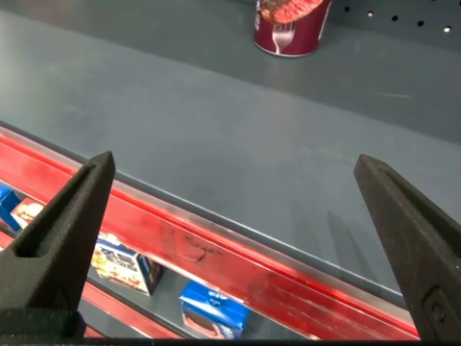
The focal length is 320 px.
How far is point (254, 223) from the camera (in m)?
0.165
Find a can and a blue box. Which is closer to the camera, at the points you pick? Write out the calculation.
Can: at (289, 19), depth ≈ 26.1 cm
Blue box: at (214, 315), depth ≈ 46.3 cm
Compare the depths: 26.1 < 46.3
Answer: can
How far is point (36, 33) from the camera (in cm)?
32.2
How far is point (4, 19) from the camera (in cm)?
34.5
